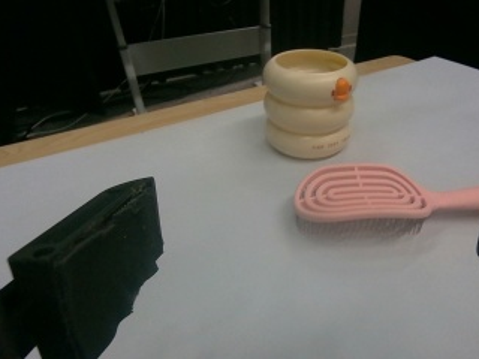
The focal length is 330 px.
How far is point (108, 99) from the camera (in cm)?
176.3
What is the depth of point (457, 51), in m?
1.059
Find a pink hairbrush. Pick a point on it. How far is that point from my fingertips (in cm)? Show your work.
Where the fingertips would meet: at (316, 201), depth: about 11.4 cm
Pink hairbrush: at (351, 192), depth: about 28.2 cm
Ahead = object depth - fingertip depth = 28.2 - 11.4 = 16.8 cm
Right of the fingertips: about 4.4 cm
Down from the fingertips: about 0.3 cm
Total distance = sqrt(ahead^2 + right^2 + down^2) = sqrt(16.8^2 + 4.4^2 + 0.3^2) = 17.4 cm
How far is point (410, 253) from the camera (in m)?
0.268
